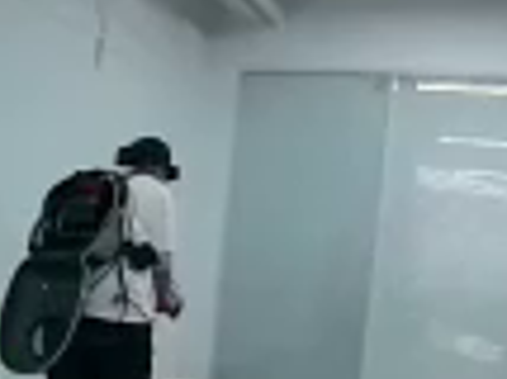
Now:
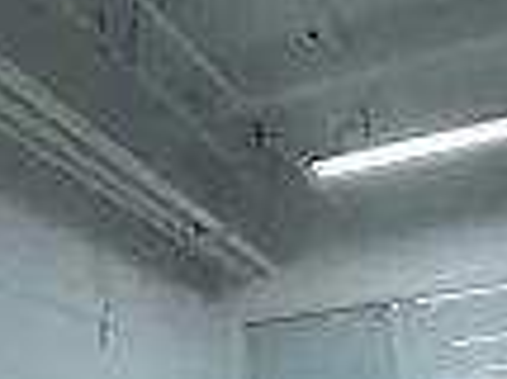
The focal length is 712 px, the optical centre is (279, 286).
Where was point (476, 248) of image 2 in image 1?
[488, 40]
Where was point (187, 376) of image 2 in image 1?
[174, 111]
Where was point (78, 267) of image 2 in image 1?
out of view
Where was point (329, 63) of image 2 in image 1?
out of view
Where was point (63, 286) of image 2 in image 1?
out of view
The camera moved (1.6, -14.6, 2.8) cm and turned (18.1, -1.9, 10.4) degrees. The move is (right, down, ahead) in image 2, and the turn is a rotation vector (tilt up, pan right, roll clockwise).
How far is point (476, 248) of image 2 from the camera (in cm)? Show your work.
Same point in image 1: (488, 40)
Lens distortion: too large to triangulate
Depth ≈ 470.7 cm
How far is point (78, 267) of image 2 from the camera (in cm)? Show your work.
Same point in image 1: out of view, so can't triangulate
Depth ≈ 376.5 cm
